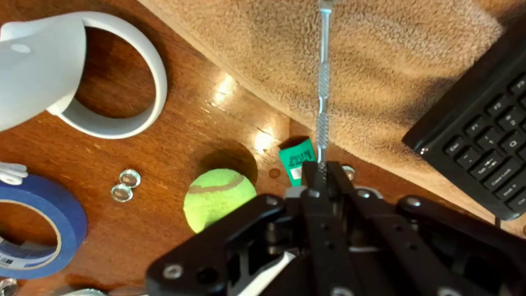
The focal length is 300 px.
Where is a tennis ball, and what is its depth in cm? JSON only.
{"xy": [222, 189], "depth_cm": 24.3}
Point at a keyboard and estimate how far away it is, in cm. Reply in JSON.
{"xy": [466, 137], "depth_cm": 22.4}
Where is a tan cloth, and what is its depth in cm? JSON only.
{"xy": [408, 43], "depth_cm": 22.4}
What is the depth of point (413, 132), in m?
0.237
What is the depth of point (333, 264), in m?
0.079
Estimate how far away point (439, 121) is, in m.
0.224
